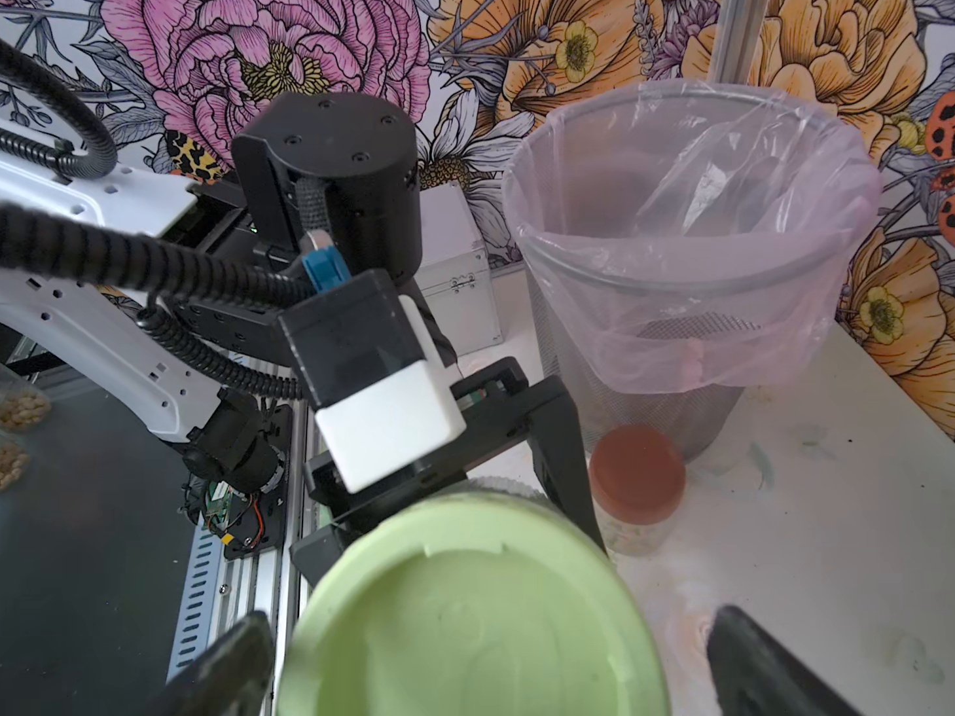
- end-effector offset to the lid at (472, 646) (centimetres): 0.5 left, 0.8 down, 0.2 forward
